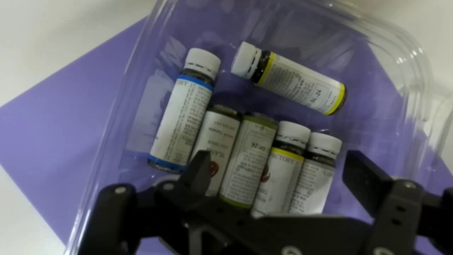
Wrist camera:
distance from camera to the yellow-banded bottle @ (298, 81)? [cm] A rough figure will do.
17 cm
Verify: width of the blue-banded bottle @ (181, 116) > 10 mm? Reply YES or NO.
YES
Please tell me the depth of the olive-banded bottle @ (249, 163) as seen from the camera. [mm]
159 mm
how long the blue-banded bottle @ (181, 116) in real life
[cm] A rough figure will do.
8 cm
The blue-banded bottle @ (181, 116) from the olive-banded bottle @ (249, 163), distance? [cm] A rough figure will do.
5 cm
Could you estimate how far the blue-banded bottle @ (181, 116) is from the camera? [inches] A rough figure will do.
6 in
